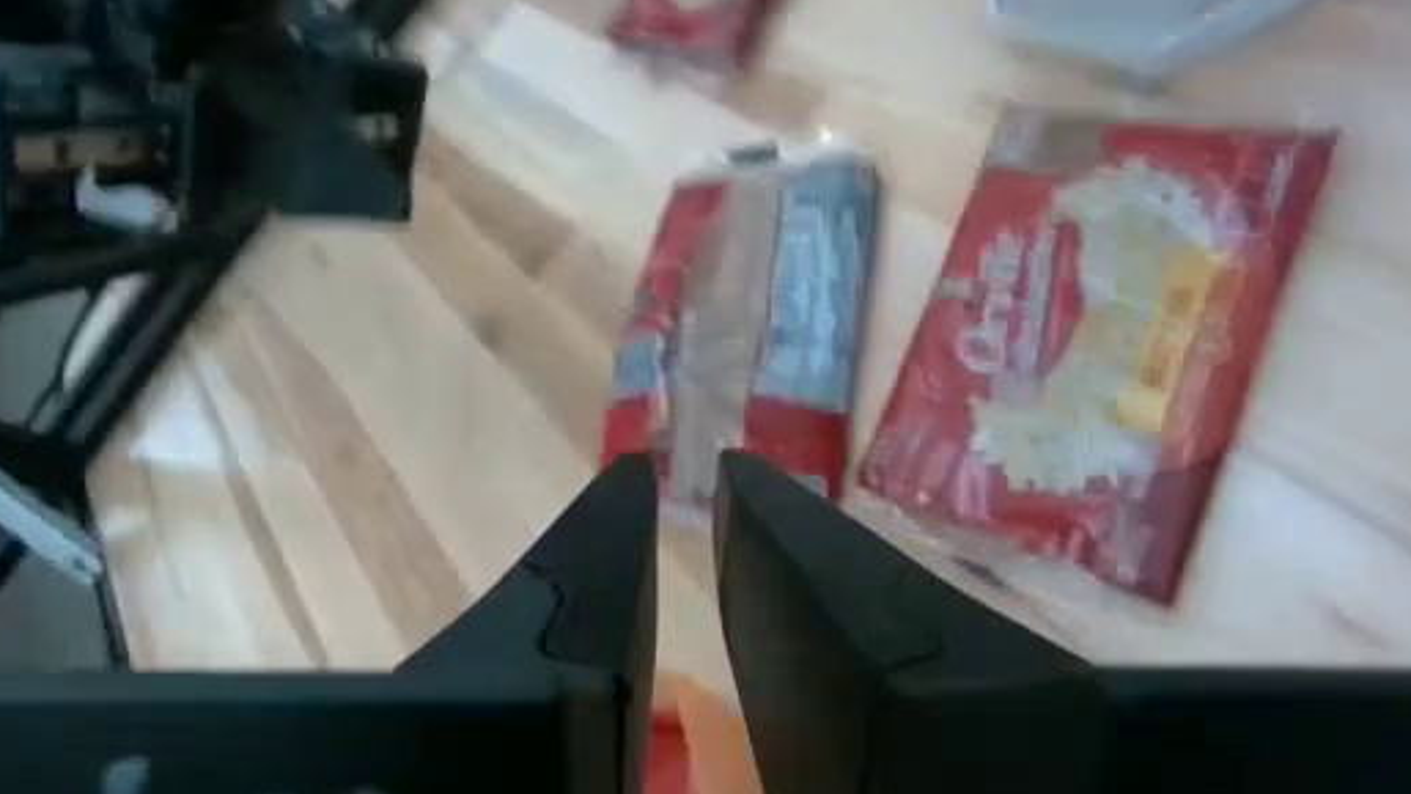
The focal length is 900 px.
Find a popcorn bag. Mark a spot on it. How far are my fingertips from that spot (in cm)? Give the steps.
Where the fingertips would meet: pixel (688, 493), depth ≈ 10.9 cm
Popcorn bag: pixel (1063, 413), depth ≈ 29.6 cm
Ahead = object depth - fingertip depth = 29.6 - 10.9 = 18.7 cm
Right of the fingertips ≈ 14.3 cm
Down from the fingertips ≈ 0.6 cm
Straight-line distance = √(ahead² + right² + down²) = √(18.7² + 14.3² + 0.6²) = 23.5 cm
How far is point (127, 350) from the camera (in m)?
0.708
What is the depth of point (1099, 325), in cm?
30.0
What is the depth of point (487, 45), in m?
0.603
